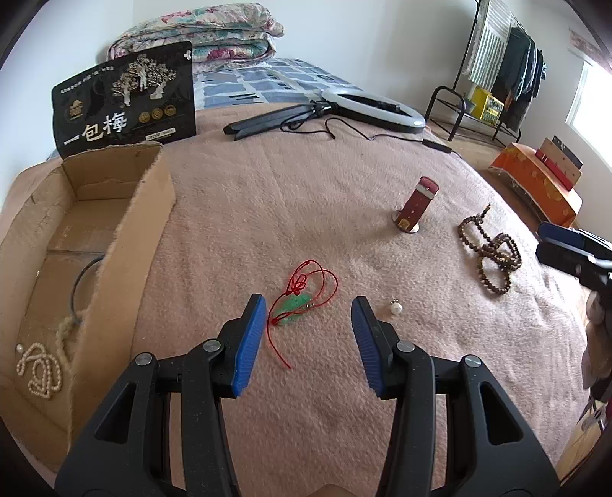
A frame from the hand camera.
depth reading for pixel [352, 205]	234 millimetres
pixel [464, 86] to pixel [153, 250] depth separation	1163 millimetres
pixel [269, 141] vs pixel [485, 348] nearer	Pixel [485, 348]
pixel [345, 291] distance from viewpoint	171 millimetres
